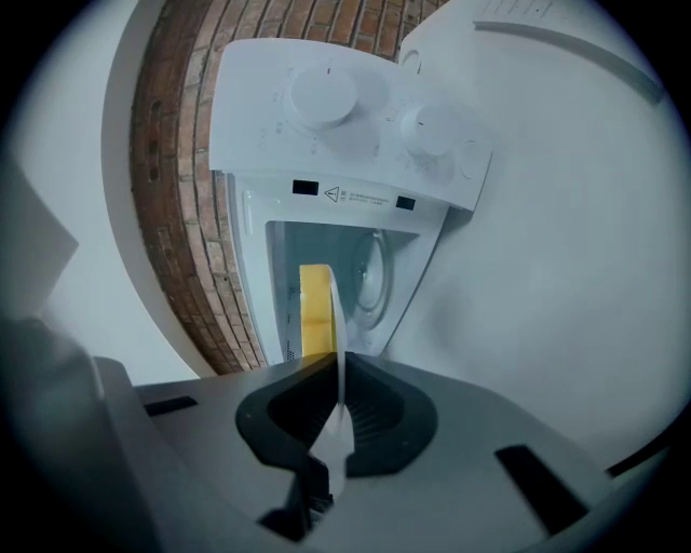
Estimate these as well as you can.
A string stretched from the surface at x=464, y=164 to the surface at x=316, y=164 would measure 5.3 inches.
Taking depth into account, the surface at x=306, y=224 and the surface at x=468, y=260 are 14.1 inches apart.
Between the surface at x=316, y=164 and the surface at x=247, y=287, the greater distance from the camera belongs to the surface at x=247, y=287.
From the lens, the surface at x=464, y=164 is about 4.6 inches away.
